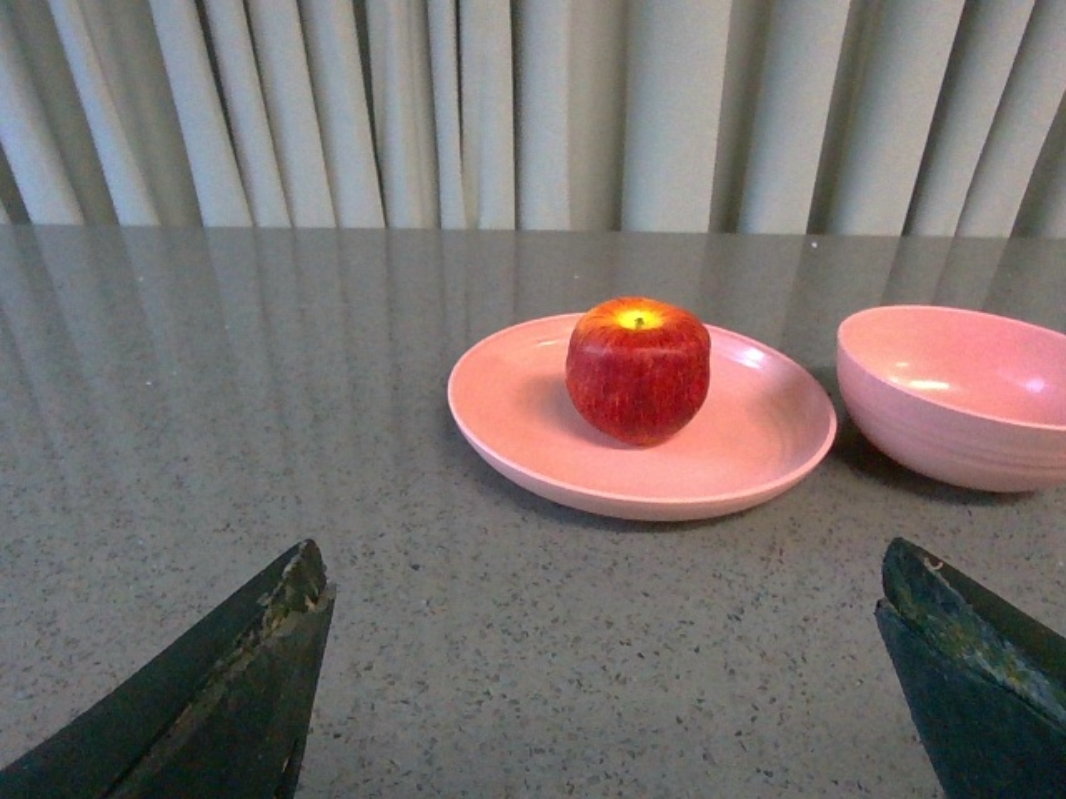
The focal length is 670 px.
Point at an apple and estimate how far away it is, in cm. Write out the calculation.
Pixel: (637, 372)
Edges: (566, 353), (707, 388)
Size in the image = √((707 − 566)² + (388 − 353)²) = 145 px
Physical size ≈ 7.0 cm
Distance from the camera = focal length × physical size / size in the image = 670 × 7.0 / 145 = 32.3 cm
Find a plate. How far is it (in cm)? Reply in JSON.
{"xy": [508, 408], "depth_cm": 36.3}
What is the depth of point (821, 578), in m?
0.261
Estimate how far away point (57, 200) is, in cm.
70.2
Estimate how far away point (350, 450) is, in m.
0.336
